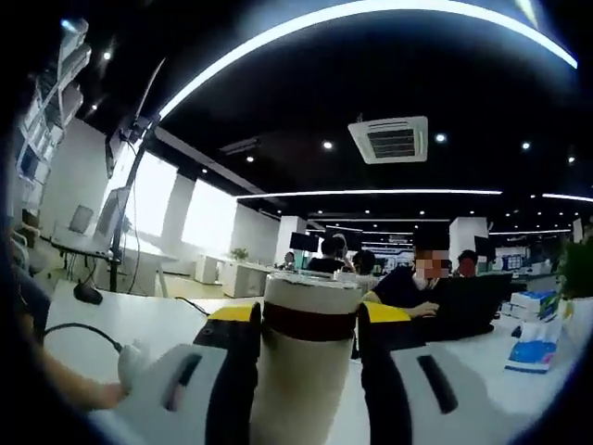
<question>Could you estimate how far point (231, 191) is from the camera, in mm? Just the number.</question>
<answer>5427</answer>
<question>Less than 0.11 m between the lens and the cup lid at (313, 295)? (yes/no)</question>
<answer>Yes</answer>
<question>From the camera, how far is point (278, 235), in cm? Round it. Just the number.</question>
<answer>665</answer>
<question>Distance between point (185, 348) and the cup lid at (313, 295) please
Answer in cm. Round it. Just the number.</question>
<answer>6</answer>
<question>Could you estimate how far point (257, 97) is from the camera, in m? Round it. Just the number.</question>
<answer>2.30</answer>
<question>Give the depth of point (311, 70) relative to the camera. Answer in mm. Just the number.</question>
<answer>1781</answer>
